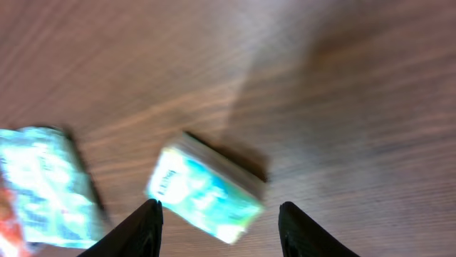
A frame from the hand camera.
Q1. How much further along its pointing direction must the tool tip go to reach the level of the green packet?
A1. 4.8 centimeters

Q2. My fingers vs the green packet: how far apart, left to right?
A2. Left by 1.6 centimeters

